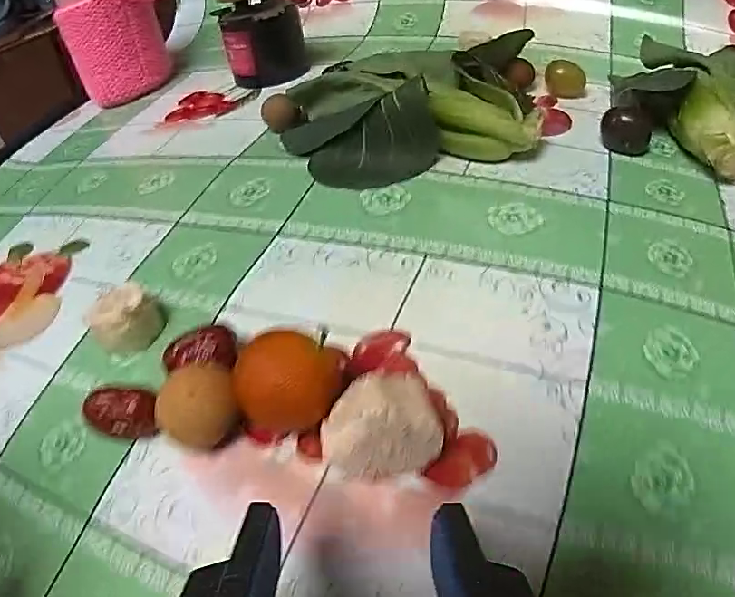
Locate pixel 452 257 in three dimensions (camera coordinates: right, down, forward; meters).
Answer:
(0.033, -0.016, 0.215)

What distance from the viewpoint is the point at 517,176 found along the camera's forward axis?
9.95 inches

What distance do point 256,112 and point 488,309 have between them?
0.228 metres

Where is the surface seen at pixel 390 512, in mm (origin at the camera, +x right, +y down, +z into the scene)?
(6, 58, 145)

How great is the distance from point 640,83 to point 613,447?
20.2 centimetres

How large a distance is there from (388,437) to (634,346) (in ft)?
0.312

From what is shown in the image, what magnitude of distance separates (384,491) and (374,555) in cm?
1.9

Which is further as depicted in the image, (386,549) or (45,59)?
(45,59)

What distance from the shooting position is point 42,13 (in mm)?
1218

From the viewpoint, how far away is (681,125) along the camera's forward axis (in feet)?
0.821

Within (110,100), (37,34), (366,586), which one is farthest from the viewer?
(37,34)

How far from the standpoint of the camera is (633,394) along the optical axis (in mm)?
161

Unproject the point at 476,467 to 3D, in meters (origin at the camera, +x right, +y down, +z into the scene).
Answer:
(0.031, 0.047, 0.150)

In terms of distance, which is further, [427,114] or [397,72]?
[397,72]

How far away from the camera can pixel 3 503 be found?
0.159m

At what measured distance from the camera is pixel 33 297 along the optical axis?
24.3 cm

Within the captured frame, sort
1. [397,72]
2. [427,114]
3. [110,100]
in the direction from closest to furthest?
[427,114] < [397,72] < [110,100]

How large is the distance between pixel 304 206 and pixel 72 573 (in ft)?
0.595

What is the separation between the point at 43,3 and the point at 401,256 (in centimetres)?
158.6

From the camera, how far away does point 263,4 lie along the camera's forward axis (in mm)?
360

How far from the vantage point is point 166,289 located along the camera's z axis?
0.744 feet

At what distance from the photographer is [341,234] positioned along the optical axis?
23.6cm

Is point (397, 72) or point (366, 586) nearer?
point (366, 586)
